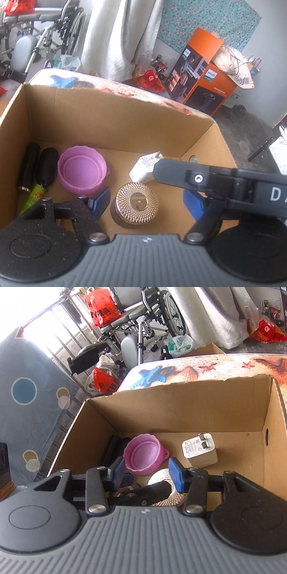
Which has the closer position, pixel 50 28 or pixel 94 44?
pixel 50 28

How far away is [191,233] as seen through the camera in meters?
0.061

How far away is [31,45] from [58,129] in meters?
0.778

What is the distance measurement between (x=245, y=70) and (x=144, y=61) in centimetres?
90.3

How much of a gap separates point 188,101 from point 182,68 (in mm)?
341

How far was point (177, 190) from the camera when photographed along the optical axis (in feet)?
0.945

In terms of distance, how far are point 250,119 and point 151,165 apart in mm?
2766

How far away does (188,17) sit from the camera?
1.342 metres

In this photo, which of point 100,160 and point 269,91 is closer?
point 100,160

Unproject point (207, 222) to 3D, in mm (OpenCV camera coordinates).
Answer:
(31, 38, 68)

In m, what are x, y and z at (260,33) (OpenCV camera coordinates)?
(1.544, -1.490, 1.391)

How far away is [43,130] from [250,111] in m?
3.116

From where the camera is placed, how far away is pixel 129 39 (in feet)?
3.241

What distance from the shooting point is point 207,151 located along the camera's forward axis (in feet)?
0.926

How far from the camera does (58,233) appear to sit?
56mm

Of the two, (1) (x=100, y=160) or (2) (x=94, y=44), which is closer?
(1) (x=100, y=160)

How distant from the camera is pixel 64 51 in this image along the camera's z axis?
41.07 inches

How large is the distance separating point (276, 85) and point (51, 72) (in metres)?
3.132

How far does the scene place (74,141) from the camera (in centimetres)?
25.8

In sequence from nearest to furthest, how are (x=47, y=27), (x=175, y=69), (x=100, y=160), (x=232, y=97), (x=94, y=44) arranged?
(x=100, y=160), (x=47, y=27), (x=94, y=44), (x=175, y=69), (x=232, y=97)

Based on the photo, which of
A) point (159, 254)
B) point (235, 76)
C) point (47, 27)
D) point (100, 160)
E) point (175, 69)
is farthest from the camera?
point (175, 69)

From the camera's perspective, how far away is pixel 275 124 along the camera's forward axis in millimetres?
2778

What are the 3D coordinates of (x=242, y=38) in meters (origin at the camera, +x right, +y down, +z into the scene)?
(1.250, -1.372, 1.499)
